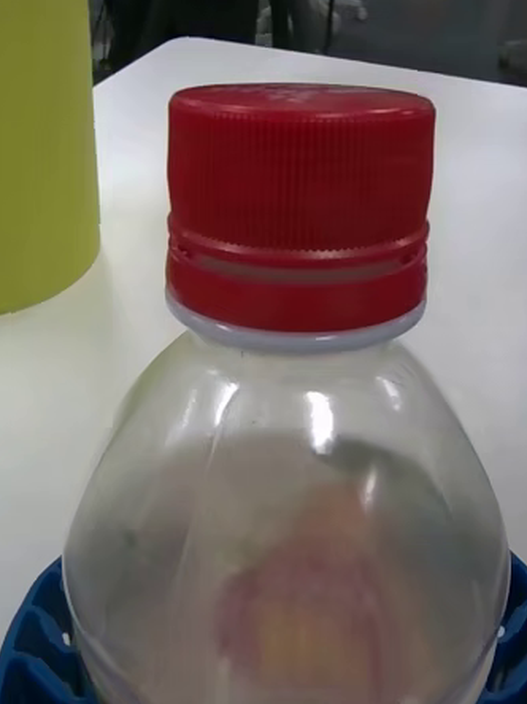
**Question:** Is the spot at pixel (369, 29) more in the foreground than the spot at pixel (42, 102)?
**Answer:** No

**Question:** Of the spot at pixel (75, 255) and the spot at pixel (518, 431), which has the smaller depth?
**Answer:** The spot at pixel (518, 431)

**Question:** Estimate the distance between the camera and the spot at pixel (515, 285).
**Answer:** 44.2 centimeters

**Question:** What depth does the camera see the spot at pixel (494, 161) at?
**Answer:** 59.4 centimeters

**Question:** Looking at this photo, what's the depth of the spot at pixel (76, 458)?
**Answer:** 32.0 centimeters

